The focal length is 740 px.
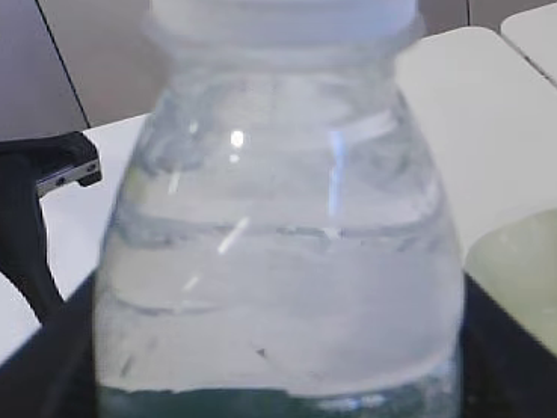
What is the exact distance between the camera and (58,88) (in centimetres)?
137.7

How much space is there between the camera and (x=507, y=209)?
0.59m

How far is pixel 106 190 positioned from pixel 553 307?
0.41m

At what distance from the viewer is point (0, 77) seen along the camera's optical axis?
134.4 cm

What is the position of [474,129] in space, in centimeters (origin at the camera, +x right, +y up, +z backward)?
(18.1, 7.4, -68.0)

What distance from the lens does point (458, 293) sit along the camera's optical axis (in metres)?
0.10

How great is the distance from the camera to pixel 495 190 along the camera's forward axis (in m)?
0.61

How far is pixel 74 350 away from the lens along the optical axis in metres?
0.09

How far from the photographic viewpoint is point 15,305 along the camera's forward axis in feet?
2.01

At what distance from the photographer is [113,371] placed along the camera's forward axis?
9.1 centimetres

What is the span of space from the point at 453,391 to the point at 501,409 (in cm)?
1.6

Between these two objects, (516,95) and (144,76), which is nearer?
(516,95)

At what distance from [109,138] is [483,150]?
38.4 centimetres

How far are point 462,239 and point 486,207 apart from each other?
4.0 centimetres

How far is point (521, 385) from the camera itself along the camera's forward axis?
83mm

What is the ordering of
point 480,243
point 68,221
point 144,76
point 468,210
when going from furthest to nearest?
point 144,76, point 68,221, point 468,210, point 480,243

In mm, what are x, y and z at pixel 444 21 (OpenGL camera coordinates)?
(325, 365, -1417)

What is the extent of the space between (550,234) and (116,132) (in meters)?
0.47

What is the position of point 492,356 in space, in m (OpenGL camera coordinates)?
(0.025, -0.017, -0.089)

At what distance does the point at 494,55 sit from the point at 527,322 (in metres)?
0.38

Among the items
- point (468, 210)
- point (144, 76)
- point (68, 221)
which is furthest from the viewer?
point (144, 76)

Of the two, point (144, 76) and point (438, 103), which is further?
point (144, 76)

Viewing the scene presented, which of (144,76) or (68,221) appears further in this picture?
(144,76)
